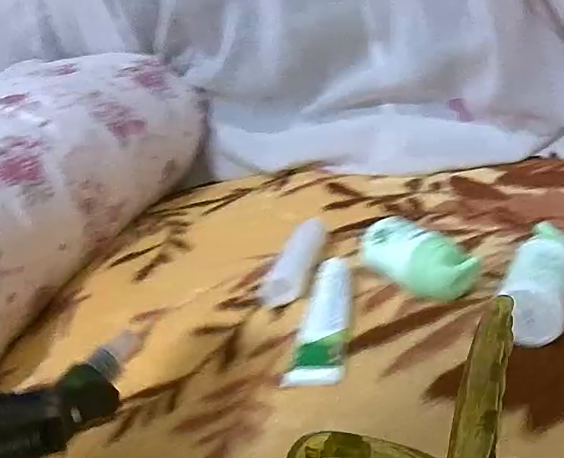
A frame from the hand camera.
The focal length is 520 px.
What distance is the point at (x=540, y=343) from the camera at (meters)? 0.281 m.
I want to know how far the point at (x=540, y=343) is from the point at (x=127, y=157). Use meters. 0.546 m.
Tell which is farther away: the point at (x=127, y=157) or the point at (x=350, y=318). The point at (x=127, y=157).
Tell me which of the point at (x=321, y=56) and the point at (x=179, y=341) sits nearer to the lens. The point at (x=179, y=341).
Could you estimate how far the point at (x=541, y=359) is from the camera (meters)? 0.273 m.
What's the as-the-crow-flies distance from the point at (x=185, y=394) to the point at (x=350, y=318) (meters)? 0.133 m.
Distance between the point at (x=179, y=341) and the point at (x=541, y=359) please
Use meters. 0.278 m.
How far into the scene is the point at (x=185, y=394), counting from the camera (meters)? 0.353 m.
